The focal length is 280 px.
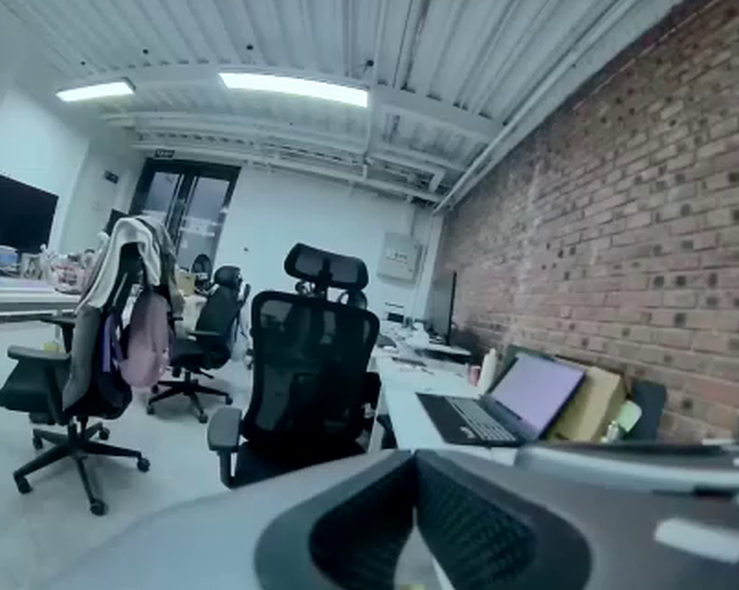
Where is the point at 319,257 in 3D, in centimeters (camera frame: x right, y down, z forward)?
(-20.7, -15.7, 115.5)

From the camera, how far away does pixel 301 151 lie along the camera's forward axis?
3550 mm

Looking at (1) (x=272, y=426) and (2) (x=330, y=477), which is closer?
(2) (x=330, y=477)

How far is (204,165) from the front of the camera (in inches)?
153.91

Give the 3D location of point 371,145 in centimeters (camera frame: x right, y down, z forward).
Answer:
(-0.8, -170.0, 296.6)

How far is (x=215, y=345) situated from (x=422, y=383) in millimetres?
1573

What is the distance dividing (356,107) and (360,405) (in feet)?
9.04

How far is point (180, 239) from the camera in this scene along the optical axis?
3.87 metres

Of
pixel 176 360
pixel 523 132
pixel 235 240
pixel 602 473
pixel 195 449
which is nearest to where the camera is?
pixel 602 473

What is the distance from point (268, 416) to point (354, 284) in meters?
0.62

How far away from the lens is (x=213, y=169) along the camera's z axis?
12.865ft

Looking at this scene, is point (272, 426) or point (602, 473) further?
point (272, 426)

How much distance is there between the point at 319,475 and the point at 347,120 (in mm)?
3325

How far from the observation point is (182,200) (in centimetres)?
387.2

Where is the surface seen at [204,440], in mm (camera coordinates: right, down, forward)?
(-997, 839, 1416)

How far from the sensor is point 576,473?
6.8 centimetres

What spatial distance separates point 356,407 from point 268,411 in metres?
0.32

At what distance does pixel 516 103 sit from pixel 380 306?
2981mm

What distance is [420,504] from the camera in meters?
0.09

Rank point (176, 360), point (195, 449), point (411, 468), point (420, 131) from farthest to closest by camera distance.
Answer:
point (420, 131)
point (176, 360)
point (195, 449)
point (411, 468)

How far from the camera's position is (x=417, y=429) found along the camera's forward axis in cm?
63.8

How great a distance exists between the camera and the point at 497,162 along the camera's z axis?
2.46m

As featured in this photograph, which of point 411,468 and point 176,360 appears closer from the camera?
point 411,468
